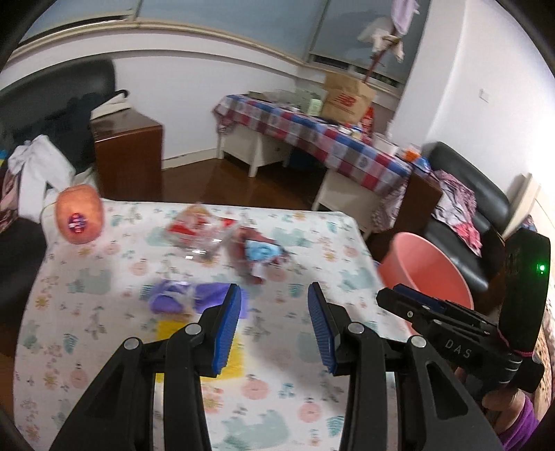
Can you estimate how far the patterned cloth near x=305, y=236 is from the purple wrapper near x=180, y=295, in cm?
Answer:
roughly 21.4cm
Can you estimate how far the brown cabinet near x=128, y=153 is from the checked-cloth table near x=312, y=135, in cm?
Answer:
roughly 93.7cm
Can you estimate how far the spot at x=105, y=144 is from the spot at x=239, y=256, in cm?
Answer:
roughly 40.2cm
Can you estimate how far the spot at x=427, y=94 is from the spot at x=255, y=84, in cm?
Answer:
roughly 132.1cm
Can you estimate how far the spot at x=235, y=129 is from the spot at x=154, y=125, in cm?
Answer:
roughly 110.8cm
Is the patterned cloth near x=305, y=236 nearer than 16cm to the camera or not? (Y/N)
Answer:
N
